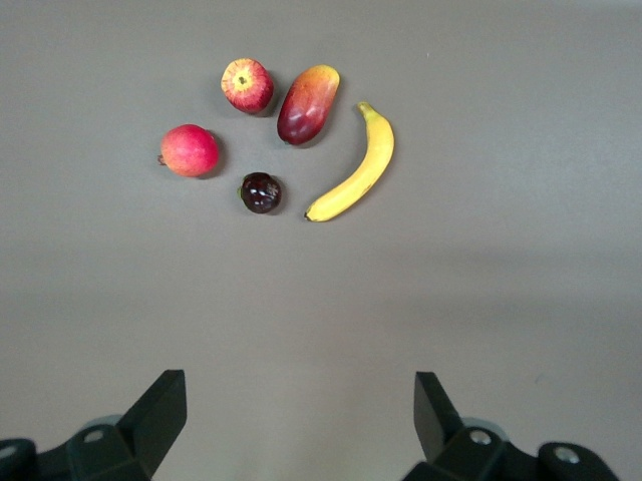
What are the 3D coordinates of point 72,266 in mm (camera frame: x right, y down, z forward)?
(-420, 35, 644)

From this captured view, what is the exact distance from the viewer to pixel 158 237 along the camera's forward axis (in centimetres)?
62.8

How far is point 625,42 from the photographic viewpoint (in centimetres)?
54.4

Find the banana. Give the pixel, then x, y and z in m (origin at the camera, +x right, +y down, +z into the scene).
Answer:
[360, 168], at (0.052, -0.110, 0.560)

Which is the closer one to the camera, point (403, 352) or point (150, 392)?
point (150, 392)

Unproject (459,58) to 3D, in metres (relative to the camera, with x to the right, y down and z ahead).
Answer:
(0.198, -0.272, 0.563)

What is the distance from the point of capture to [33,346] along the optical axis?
66.7 centimetres

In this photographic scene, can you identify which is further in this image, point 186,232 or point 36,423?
point 36,423

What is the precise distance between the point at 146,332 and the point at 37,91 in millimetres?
421

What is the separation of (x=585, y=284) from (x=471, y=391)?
0.24 meters

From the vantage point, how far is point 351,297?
0.62 m

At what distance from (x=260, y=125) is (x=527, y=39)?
0.41 metres

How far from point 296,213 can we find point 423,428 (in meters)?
0.49

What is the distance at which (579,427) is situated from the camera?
615 mm

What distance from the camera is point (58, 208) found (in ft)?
2.07

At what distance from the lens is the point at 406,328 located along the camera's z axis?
2.023 feet

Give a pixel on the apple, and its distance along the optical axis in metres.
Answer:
(247,86), 0.529 metres

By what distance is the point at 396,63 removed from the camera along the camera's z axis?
0.57m
